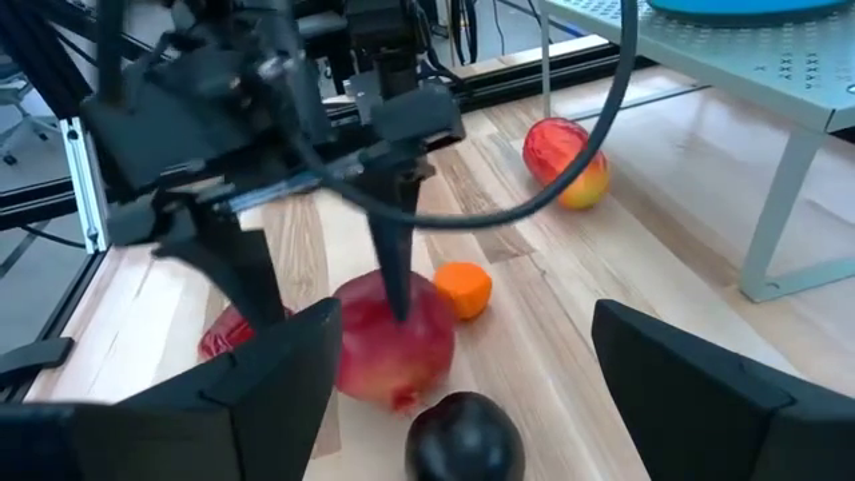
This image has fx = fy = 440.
<question>Where does the red speckled fruit seen at [556, 139] sit relative to the end effector, in its frame, along all three axes (centimeters)? Just the number. Use signs: + is right and up and forward.</question>
<answer>[10.1, 0.7, 29.5]</answer>
